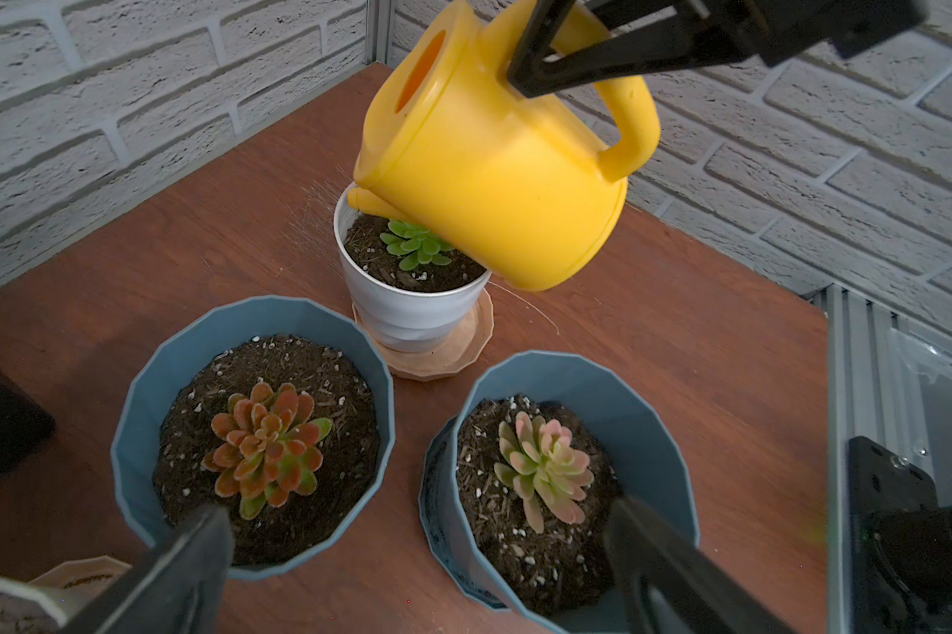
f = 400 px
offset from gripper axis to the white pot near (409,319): Left by 10 mm, down by 72 mm.
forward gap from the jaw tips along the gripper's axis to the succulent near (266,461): 94 mm.
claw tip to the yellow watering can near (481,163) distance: 140 mm.
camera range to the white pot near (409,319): 308 mm.
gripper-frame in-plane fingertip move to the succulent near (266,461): Left by 85 mm, down by 90 mm.
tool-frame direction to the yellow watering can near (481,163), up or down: Up.
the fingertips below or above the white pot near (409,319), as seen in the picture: Below.
